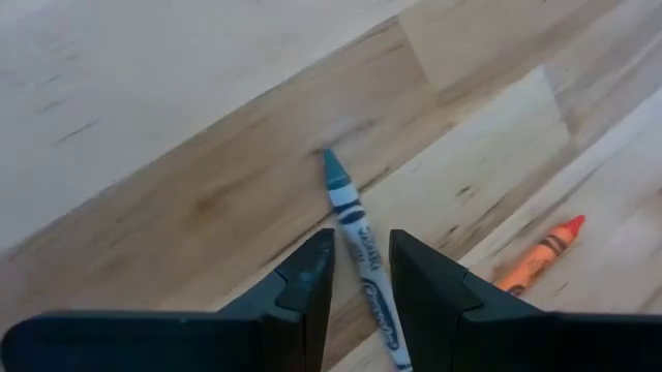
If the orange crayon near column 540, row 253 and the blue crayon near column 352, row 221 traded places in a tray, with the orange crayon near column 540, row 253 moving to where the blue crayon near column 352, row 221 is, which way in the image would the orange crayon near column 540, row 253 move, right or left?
Left.
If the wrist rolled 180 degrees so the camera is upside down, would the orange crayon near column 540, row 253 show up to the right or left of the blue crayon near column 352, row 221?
Left.
